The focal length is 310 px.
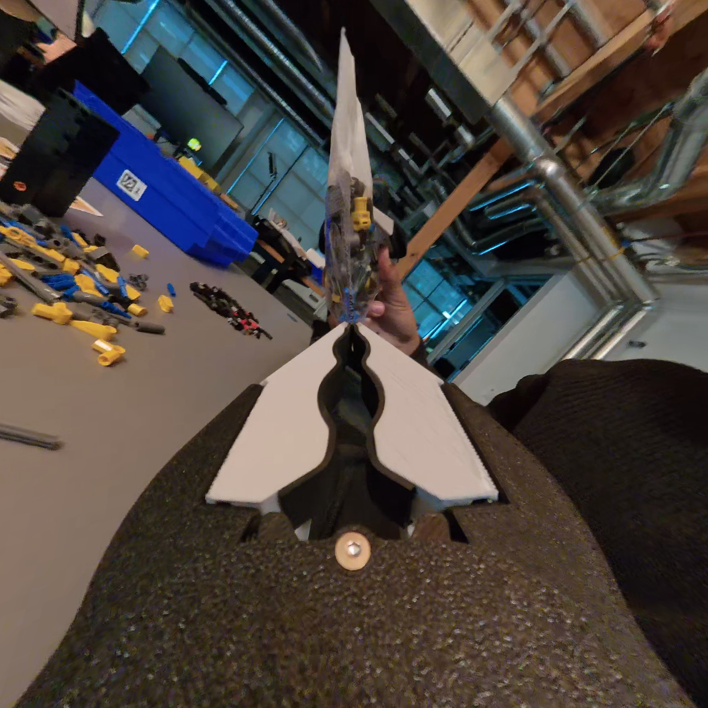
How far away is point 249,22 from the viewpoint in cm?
423.8

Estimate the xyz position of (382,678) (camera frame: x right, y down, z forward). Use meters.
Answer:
(0.004, 0.042, 0.039)

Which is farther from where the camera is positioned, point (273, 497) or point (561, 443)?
point (561, 443)

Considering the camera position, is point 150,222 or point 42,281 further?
point 150,222

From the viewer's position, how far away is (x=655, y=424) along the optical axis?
0.882 feet

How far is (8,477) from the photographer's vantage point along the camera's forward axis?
0.113 metres

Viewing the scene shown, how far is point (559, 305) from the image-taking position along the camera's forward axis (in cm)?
305.1

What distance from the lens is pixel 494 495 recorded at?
65mm

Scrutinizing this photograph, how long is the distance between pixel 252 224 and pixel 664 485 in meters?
1.950

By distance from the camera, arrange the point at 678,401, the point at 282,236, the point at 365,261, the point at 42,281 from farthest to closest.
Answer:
the point at 282,236, the point at 678,401, the point at 42,281, the point at 365,261

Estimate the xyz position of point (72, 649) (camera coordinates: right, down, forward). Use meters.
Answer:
(-0.041, 0.043, 0.044)

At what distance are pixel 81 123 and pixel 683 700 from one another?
0.417 metres

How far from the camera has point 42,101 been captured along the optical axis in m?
1.532

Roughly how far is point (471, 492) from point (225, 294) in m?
0.480

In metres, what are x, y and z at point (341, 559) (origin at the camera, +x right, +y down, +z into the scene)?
(-0.002, 0.034, 0.051)

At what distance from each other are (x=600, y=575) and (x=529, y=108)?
3.911 meters

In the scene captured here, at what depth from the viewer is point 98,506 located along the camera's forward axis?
0.414 feet

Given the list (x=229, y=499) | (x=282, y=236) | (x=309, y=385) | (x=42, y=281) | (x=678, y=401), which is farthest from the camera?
(x=282, y=236)

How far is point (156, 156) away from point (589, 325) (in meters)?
3.741

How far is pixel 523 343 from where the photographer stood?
122.80 inches

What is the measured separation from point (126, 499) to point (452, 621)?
0.150m

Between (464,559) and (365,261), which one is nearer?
(464,559)

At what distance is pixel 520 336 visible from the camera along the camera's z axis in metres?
3.109
